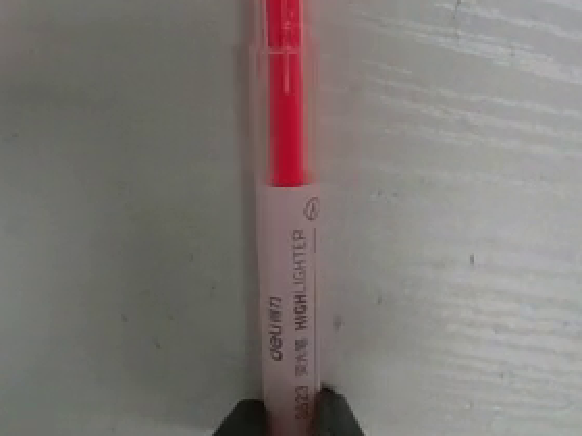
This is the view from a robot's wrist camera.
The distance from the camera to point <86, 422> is 15 cm.
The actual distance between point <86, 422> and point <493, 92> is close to 9 cm.
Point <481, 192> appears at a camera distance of 13 cm.
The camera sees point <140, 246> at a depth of 14 cm.
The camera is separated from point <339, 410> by 13 cm.
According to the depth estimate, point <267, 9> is 12 cm from the camera.
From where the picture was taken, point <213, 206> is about 13 cm away.
